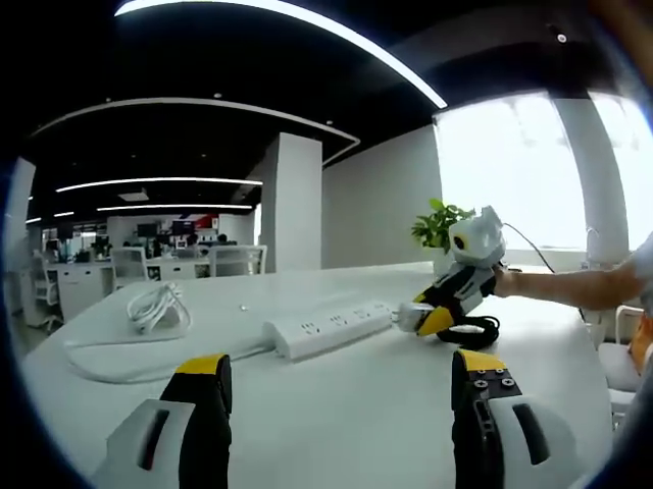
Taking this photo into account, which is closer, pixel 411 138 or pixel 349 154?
pixel 411 138

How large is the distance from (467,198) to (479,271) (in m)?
2.216

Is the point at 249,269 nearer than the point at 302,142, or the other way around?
the point at 249,269

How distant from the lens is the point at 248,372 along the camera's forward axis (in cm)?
18.4

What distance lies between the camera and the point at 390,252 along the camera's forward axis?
9.201ft

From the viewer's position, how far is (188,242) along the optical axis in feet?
13.481

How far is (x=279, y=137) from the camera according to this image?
2.653m

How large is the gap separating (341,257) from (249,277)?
2.761 metres

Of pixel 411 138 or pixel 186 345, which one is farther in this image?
pixel 411 138

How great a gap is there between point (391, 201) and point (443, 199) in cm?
75.7

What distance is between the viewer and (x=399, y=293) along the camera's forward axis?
1.846 ft

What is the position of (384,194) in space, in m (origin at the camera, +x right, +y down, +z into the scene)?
(0.666, -0.848, 2.863)

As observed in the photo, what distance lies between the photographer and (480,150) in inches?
69.80

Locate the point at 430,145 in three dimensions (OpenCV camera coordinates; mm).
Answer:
(1169, -1371, 2255)

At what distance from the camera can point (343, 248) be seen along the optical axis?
139.69 inches

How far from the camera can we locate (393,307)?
436 mm

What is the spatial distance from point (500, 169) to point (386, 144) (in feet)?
5.496

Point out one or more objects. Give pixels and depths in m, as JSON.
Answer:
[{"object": "power strip", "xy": [329, 328], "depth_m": 0.262}, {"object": "charger", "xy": [406, 317], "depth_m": 0.261}, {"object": "counter", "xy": [337, 397], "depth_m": 0.159}]
